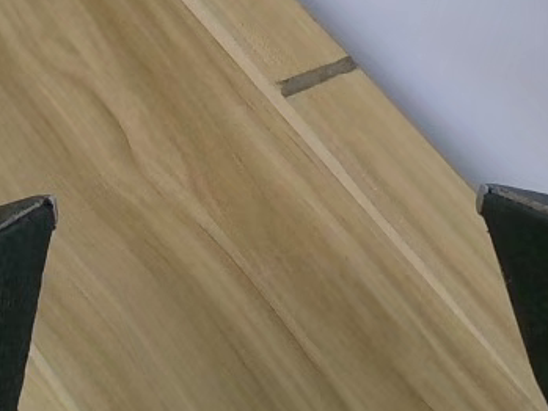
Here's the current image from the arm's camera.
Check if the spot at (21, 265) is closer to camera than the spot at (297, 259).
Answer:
yes
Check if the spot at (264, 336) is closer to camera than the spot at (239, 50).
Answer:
yes
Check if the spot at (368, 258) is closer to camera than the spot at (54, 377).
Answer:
no
